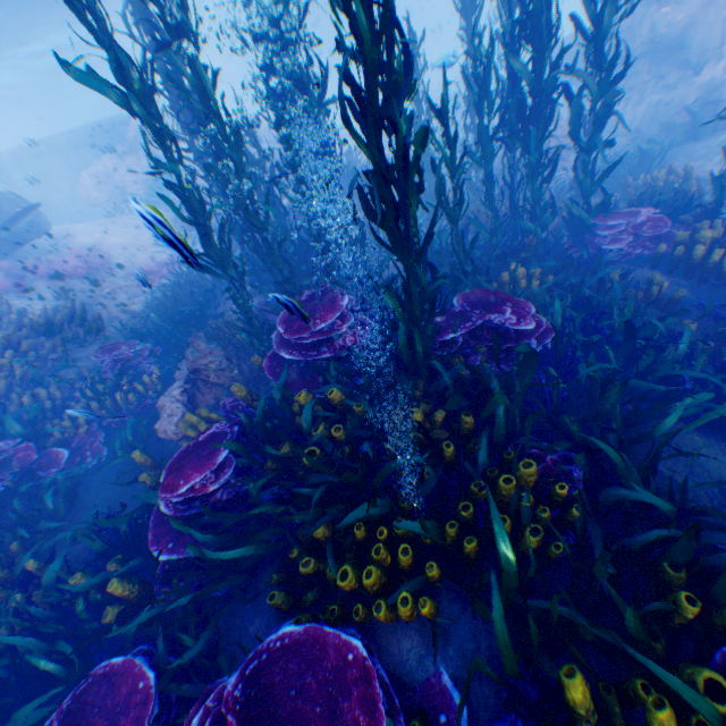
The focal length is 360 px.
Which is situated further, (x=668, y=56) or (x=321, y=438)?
(x=668, y=56)

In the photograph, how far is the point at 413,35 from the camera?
8.14m

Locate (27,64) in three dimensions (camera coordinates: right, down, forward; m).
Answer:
(-29.90, -26.66, 32.38)

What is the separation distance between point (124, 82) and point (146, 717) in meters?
6.24

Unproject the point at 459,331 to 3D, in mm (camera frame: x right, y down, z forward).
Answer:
(1141, -367, 4270)

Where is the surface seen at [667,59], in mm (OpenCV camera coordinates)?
(10934, -10893, 13031)

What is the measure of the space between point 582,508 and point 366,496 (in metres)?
1.95

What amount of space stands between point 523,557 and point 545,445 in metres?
1.05

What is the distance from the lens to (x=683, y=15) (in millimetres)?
12141

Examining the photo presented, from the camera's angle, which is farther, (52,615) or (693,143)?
(693,143)

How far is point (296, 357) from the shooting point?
477cm

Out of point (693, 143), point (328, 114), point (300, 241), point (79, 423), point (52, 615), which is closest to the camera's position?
point (52, 615)

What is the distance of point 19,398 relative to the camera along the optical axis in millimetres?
7488

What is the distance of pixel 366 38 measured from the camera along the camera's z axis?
234 centimetres

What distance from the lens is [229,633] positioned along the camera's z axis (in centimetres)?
361

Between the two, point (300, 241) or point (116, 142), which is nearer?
point (300, 241)

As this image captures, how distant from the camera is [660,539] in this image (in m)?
2.74

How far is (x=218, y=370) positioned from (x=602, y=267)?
7.20 meters

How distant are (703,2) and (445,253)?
13.8 meters

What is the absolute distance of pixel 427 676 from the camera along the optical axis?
274cm

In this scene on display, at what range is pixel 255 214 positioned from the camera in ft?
17.8

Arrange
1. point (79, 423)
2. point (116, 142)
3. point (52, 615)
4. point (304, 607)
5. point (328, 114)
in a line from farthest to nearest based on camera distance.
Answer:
point (116, 142) > point (79, 423) > point (328, 114) > point (52, 615) > point (304, 607)

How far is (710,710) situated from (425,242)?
3.47 metres
